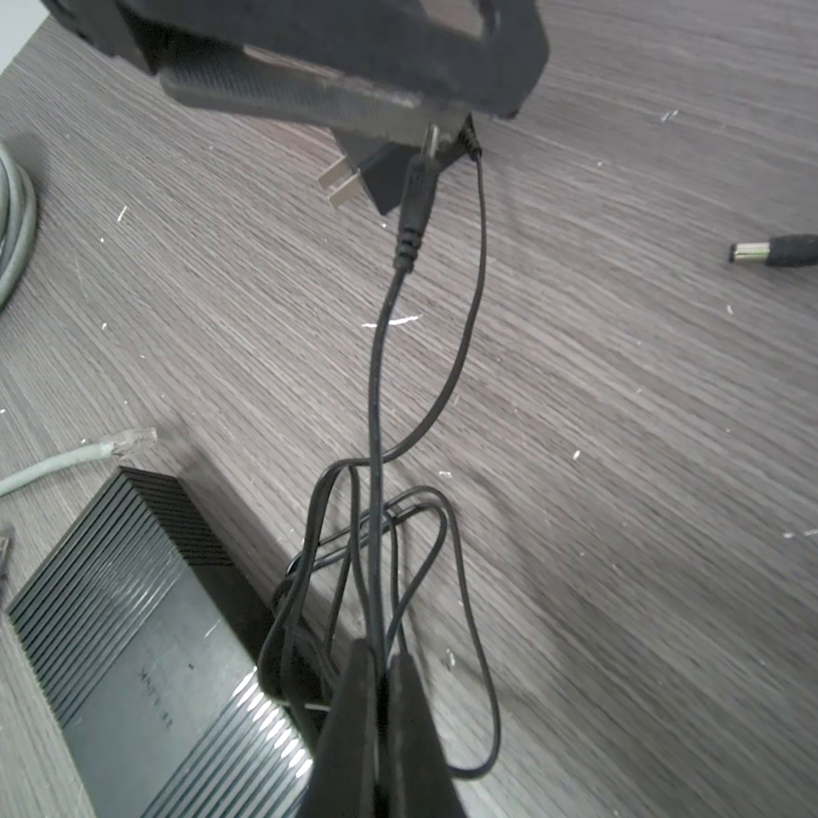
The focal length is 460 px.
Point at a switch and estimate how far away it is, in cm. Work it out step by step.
Location: (153, 638)
Edges: (53, 712), (269, 613)
Size in the image = sqrt((269 - 53)^2 + (712 - 613)^2) = 238 px
Actual size ≈ 7.5 cm
Distance from the camera = focal length * actual size / size in the image = 460 * 7.5 / 238 = 14.5 cm
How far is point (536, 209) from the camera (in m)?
0.176
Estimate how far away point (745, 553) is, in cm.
12.5
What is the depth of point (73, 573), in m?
0.164
